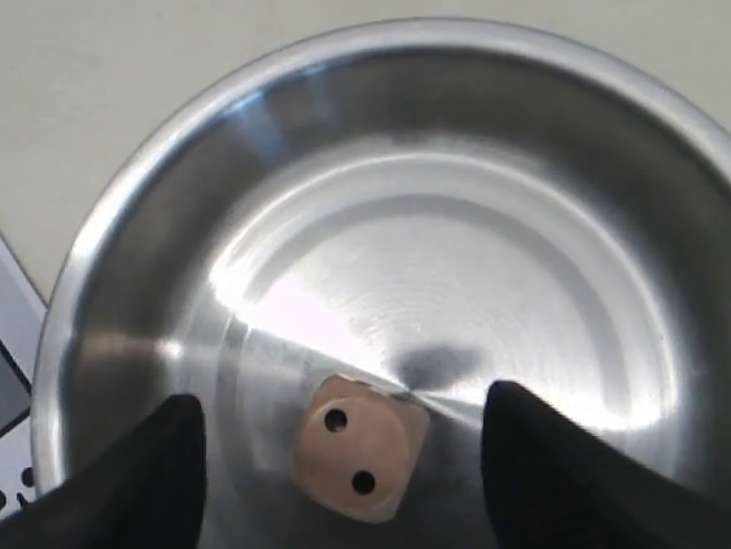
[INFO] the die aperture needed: 2.8 cm.
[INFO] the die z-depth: 14.9 cm.
